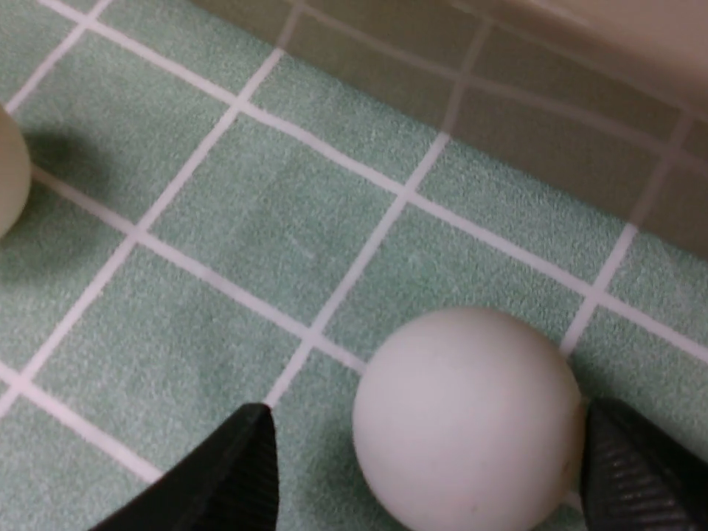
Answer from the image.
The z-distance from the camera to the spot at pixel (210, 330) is 0.145 m.
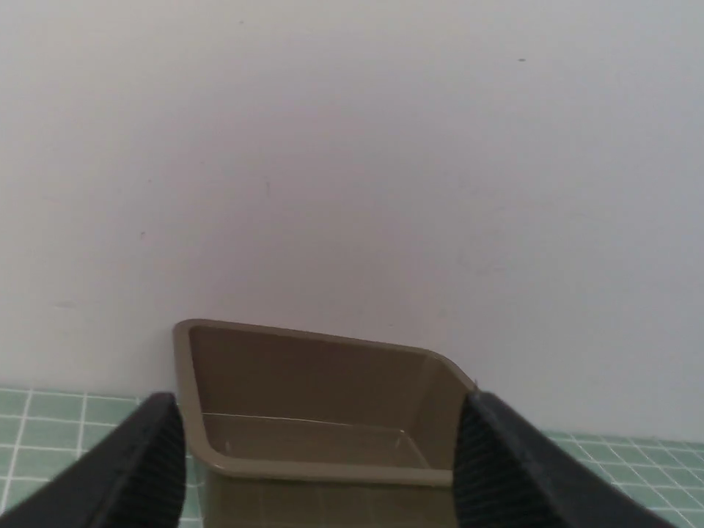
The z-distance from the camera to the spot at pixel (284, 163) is 0.595 m.
